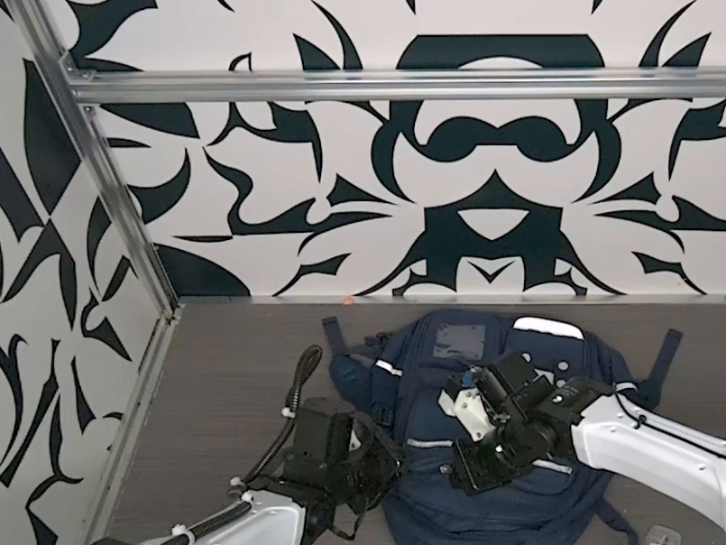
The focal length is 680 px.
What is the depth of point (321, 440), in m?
0.719
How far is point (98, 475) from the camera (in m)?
1.062
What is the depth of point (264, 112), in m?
1.003
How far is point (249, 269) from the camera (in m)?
1.235
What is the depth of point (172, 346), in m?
1.215
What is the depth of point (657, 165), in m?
1.091
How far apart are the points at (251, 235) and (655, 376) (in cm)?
72.5
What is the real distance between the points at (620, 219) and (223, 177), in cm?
66.2
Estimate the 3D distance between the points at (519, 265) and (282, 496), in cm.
71.0
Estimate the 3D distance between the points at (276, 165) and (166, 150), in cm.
16.4
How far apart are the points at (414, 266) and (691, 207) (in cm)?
48.8
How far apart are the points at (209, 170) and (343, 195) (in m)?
0.211
